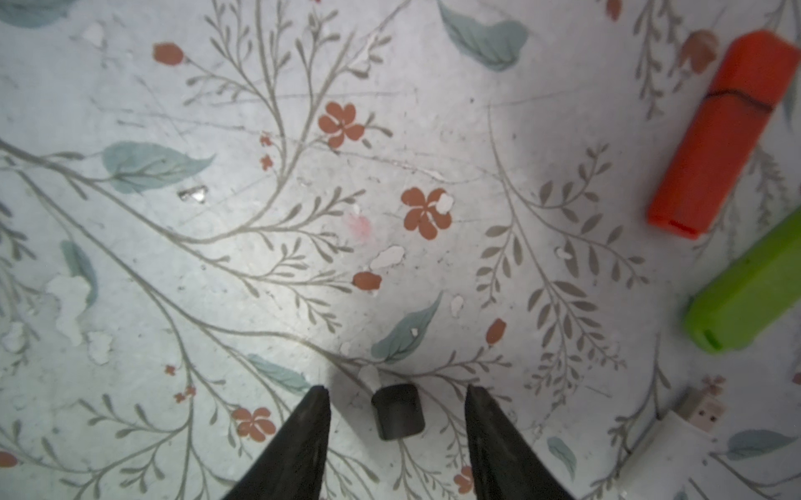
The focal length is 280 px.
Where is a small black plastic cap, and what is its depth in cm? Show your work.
Pixel: (397, 411)
Opposite edges: (376, 416), (421, 406)
Size in pixels = √((421 − 376)² + (416 − 406)²) = 46 px
Physical size ≈ 1.6 cm
Distance = focal length × physical size ÷ size in pixels = 280 × 1.6 ÷ 46 = 9.7 cm
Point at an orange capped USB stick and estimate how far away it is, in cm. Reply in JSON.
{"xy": [720, 134], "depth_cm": 8.3}
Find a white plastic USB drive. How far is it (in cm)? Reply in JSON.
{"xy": [676, 451], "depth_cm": 10.6}
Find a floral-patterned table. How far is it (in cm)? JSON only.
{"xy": [217, 260], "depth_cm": 9.1}
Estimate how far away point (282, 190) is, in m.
0.09
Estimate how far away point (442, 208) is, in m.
0.09
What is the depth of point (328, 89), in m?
0.08
